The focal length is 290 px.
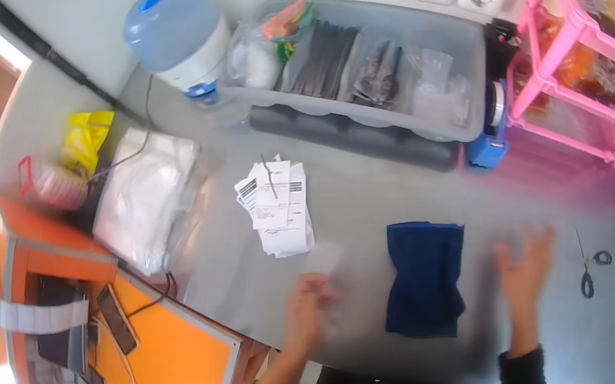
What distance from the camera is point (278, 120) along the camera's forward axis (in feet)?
2.196

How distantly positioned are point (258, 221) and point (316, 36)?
0.417 meters

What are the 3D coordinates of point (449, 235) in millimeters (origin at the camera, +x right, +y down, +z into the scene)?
(234, 75, 443)

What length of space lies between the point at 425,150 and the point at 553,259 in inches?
13.28

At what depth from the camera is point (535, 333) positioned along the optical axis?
295mm

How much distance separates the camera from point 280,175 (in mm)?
538

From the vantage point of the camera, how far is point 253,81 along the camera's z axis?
57.8 cm

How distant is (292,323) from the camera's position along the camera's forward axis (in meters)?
0.370

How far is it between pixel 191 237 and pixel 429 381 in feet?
1.893

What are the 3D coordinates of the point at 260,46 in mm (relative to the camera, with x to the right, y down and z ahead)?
(-102, -299, 551)

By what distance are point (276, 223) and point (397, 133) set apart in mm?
296

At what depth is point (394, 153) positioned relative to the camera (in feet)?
1.995

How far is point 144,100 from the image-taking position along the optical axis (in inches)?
29.82

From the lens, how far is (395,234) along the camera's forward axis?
1.535 ft

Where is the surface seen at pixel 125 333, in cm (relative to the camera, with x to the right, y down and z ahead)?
(-43.2, 33.0, 53.1)

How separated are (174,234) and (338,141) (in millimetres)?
422

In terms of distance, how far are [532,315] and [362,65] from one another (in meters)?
0.542

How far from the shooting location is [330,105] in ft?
1.726
